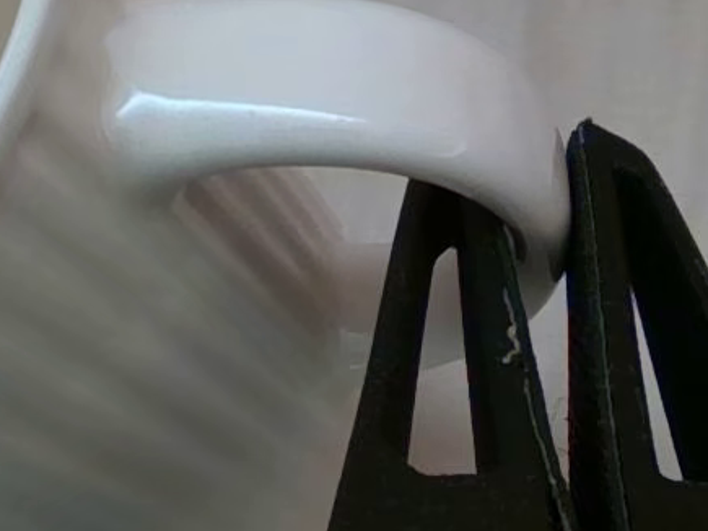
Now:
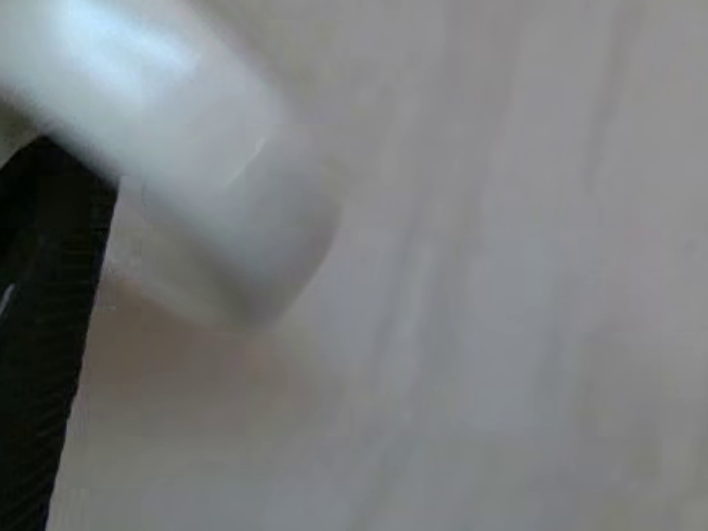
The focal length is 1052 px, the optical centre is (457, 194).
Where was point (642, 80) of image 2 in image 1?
out of view
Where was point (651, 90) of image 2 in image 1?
out of view
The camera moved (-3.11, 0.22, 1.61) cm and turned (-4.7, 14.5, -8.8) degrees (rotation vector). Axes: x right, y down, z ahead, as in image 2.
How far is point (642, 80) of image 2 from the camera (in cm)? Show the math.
In image 1: out of view, so can't triangulate
Estimated depth ≈ 19.0 cm
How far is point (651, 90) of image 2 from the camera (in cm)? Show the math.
In image 1: out of view, so can't triangulate
Estimated depth ≈ 19.0 cm
